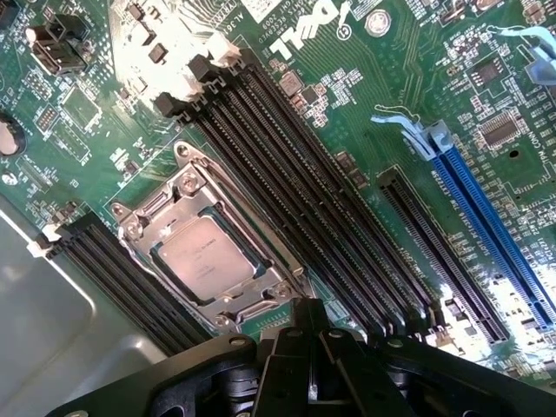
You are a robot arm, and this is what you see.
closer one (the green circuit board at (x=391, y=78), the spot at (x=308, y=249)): the green circuit board at (x=391, y=78)
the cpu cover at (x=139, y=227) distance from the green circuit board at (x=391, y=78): 13.5cm
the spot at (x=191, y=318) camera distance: 20.4cm
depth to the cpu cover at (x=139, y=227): 17.4cm
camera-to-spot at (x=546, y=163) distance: 11.9cm
